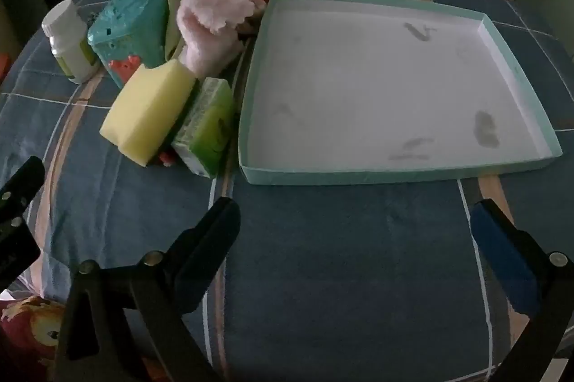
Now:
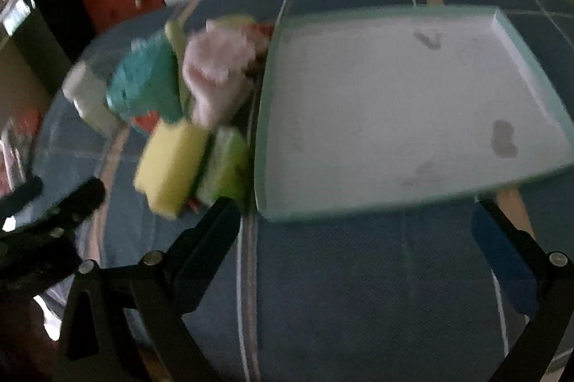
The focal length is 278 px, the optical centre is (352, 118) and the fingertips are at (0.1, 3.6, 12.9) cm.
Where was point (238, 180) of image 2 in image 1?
[219, 133]
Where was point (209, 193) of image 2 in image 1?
[188, 139]
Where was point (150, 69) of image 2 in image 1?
[141, 8]
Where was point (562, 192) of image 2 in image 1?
[539, 185]
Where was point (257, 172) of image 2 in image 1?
[242, 126]
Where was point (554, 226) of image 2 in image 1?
[532, 216]
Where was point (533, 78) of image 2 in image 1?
[514, 81]
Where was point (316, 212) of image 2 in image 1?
[300, 174]
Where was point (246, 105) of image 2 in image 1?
[233, 65]
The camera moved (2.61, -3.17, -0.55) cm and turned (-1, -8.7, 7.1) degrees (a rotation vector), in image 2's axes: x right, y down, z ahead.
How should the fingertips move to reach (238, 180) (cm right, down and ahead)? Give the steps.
In image 1: (219, 133)
Lens distortion: small
Without the rotation = (219, 133) rotated by (1, 8.7, -7.1) degrees = (270, 140)
Parallax in y = 140 - 180 = -40 px
Pixels from centre = 140 - 118 = 22 px
Depth = (focal length * move down - pixels from centre * move ahead) / parallax = (278 * (-3.17) - 22 * (-0.55)) / (-40) = (-881.26 - (-12.1)) / (-40) = -869.16 / (-40) = 21.7 cm
Right of the camera ≈ -9.7 cm
Down from the camera ≈ 5.3 cm
Offset = (right, down, depth) - fingertips = (-9.7, 5.3, 21.7) - (0.1, 3.6, 12.9) = (-9.8, 1.7, 8.8) cm
Between the fingers? no
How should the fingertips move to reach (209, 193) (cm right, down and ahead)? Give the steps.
In image 1: (188, 139)
Lens distortion: too large to triangulate
Estimated depth ≈ 18.0 cm
Right of the camera ≈ -10.6 cm
Down from the camera ≈ 5.5 cm
Offset = (right, down, depth) - fingertips = (-10.6, 5.5, 18.0) - (0.1, 3.6, 12.9) = (-10.7, 1.9, 5.1) cm
Between the fingers? no
